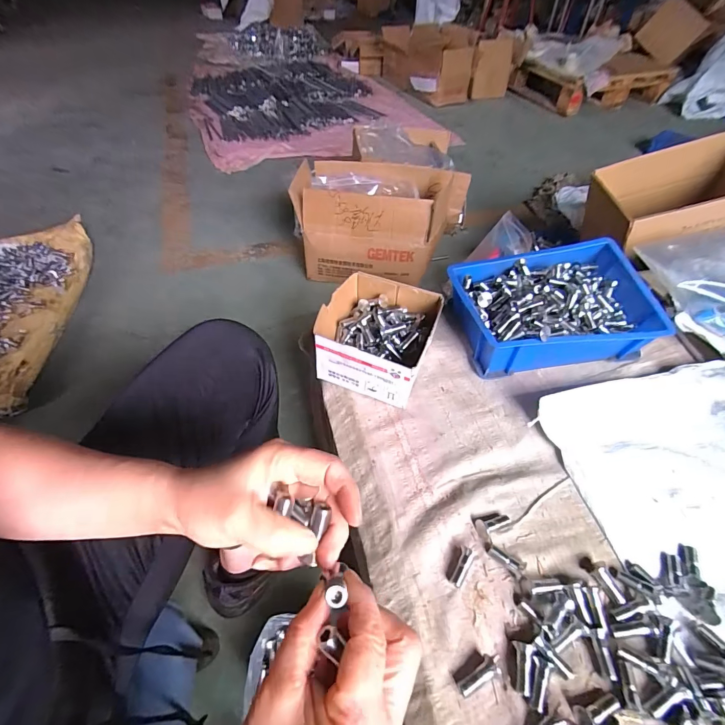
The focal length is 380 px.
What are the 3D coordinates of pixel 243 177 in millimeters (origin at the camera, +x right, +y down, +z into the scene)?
(-529, -819, 1701)

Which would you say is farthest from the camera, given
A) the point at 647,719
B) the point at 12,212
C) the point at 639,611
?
the point at 12,212

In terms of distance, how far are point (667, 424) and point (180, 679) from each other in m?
0.656

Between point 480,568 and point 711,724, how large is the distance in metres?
0.198

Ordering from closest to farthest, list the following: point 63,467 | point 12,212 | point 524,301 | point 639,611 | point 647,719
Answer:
1. point 63,467
2. point 647,719
3. point 639,611
4. point 524,301
5. point 12,212

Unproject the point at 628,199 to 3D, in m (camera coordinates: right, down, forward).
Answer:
(0.671, -0.410, 0.965)

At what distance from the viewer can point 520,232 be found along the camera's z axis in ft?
3.402

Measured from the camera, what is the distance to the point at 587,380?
20.84 inches

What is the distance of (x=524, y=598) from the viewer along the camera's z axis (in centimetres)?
36.1

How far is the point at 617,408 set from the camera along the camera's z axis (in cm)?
49.7

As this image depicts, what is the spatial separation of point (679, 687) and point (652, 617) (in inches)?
1.96

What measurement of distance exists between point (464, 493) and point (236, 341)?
316 mm

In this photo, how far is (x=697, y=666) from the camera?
33.0 cm

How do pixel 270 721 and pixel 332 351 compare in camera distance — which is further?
pixel 332 351

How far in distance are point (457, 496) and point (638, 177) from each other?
0.959 m

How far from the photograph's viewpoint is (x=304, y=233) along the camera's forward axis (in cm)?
109.5

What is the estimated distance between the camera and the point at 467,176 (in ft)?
3.864

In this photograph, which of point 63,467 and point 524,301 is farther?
point 524,301

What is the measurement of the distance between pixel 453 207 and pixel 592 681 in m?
1.203

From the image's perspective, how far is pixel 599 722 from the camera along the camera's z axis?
0.299 metres

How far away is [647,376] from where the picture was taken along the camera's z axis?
0.534 meters

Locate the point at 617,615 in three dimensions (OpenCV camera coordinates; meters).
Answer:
(0.237, 0.235, 0.356)

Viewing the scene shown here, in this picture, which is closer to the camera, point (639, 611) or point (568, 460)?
point (639, 611)
